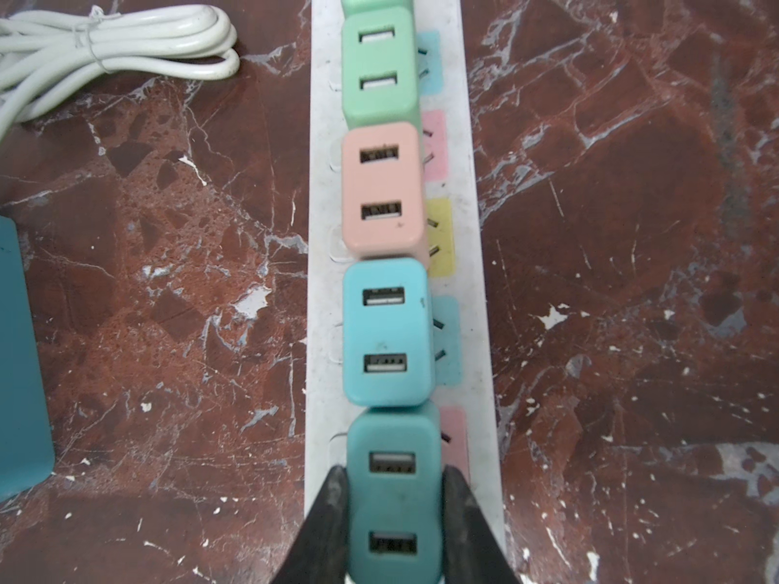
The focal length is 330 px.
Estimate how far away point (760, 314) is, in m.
0.151
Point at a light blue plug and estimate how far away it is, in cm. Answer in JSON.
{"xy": [386, 329], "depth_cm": 9.3}
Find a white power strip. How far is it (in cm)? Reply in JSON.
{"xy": [320, 202], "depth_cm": 15.8}
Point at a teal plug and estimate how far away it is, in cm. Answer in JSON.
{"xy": [393, 505], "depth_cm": 8.0}
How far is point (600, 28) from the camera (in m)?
0.186
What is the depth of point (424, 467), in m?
0.083
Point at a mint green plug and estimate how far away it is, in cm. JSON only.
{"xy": [377, 66], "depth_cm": 11.2}
